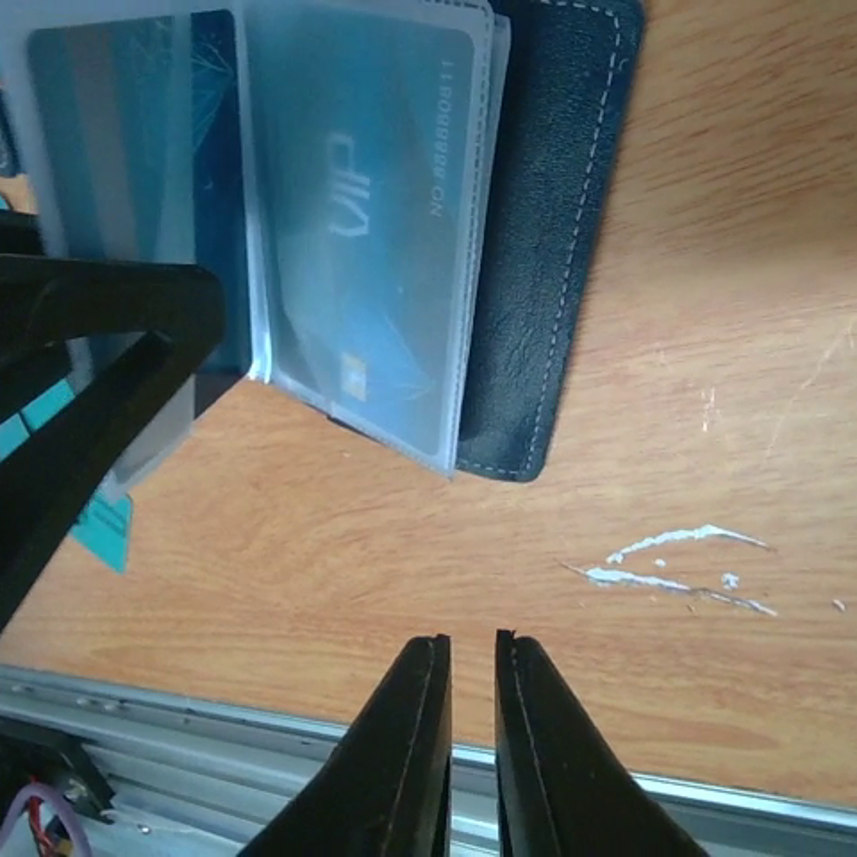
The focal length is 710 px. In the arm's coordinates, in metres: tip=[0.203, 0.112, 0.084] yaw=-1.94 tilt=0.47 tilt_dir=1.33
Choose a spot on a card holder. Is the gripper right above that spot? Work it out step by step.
Card holder: pixel (574, 52)
Where the gripper would land: (631, 426)
Offset right in the image ≈ -0.016 m
Offset up in the image ≈ 0.073 m
Image right, in the arm's axes = (cos(yaw), sin(yaw)) = (cos(-1.94), sin(-1.94)) = (-0.361, -0.933)
Image up, in the arm's axes = (-sin(yaw), cos(yaw)) = (0.933, -0.361)
Move = offset right × image right + offset up × image up = -0.016 × (-0.361, -0.933) + 0.073 × (0.933, -0.361) = (0.074, -0.011) m
Goal = tip + move = (0.203, 0.112) + (0.074, -0.011) = (0.277, 0.101) m
Length of the move = √(0.074² + (-0.011)²) = 0.075 m
Lined up (within 0.02 m)? 0.075 ≥ 0.02, so no
